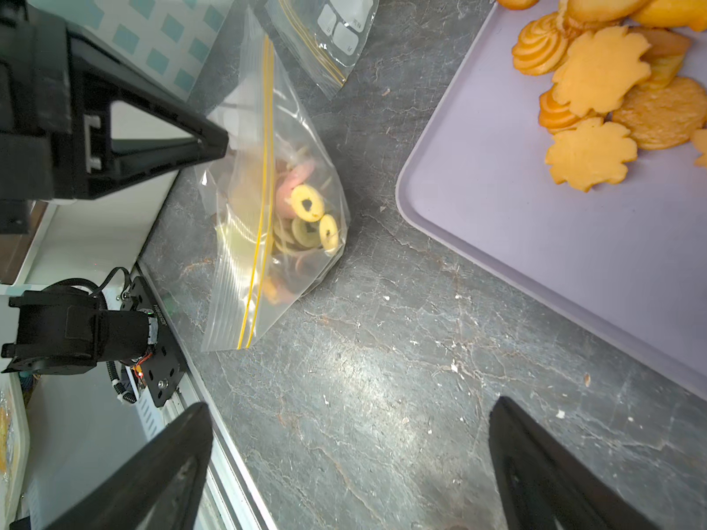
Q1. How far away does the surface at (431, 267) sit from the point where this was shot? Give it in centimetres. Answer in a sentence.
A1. From where the picture was taken, the surface at (431, 267) is about 24.2 cm away.

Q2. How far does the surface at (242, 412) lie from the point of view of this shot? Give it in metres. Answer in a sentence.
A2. From the viewpoint of this photo, the surface at (242, 412) is 0.321 m away.

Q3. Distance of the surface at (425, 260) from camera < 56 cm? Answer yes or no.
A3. Yes

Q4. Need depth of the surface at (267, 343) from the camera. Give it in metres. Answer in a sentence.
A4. From where the picture was taken, the surface at (267, 343) is about 0.318 m away.

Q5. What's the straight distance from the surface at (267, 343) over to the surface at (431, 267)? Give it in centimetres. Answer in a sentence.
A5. The 3D distance between the surface at (267, 343) and the surface at (431, 267) comes to 18.9 cm.

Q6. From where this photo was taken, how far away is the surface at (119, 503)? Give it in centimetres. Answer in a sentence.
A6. Seen from the camera, the surface at (119, 503) lies at a depth of 6.1 cm.

